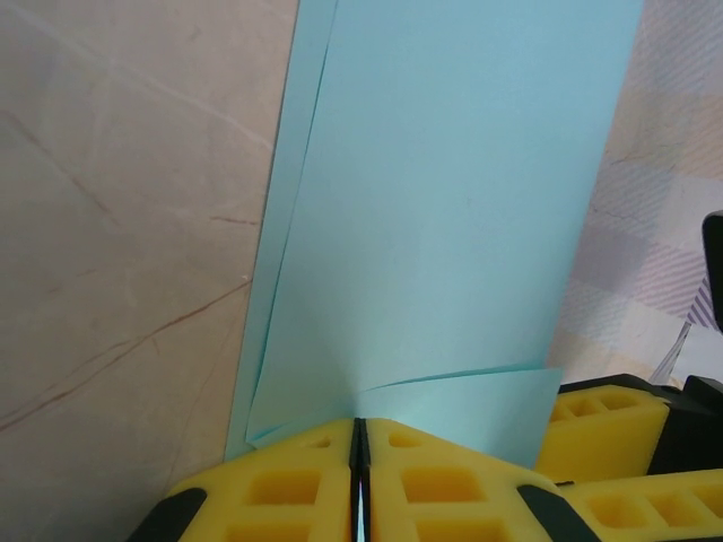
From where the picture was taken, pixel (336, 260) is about 7 centimeters away.
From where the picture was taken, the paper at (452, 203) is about 9 centimeters away.
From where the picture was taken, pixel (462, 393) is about 12 centimeters away.
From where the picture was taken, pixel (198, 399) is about 6 centimeters away.
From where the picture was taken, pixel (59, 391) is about 5 centimeters away.
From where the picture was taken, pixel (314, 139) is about 6 centimeters away.
